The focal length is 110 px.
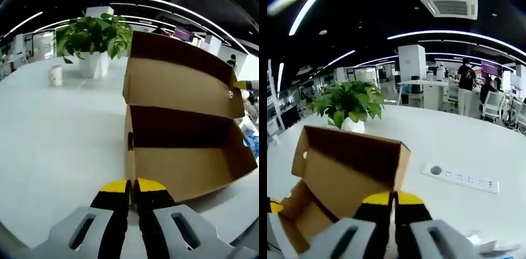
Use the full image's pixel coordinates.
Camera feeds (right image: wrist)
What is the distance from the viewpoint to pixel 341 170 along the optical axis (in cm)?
17.6

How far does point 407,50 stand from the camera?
4.438m

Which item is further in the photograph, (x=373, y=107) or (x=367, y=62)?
(x=367, y=62)

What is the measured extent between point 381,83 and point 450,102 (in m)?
4.284

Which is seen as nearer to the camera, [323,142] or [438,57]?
[323,142]

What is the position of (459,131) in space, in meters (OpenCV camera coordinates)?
(0.353, 0.008, 0.564)

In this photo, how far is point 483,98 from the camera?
5.979ft

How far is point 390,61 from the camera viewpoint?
5.385 meters

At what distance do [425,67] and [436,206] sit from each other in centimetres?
605.4

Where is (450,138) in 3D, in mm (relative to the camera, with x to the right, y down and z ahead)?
(263, 42, 512)

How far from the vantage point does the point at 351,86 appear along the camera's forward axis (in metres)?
0.460

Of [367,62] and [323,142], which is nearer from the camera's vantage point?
[323,142]

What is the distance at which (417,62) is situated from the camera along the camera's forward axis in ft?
14.968

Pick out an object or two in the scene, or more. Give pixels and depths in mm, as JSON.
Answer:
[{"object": "power strip", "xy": [461, 178], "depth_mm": 306}, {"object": "lid", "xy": [350, 162], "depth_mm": 175}]

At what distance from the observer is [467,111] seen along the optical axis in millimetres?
2261

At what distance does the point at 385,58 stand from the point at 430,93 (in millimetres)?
4154

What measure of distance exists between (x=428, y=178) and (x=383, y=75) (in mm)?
6419

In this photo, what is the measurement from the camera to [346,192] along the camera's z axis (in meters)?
0.153
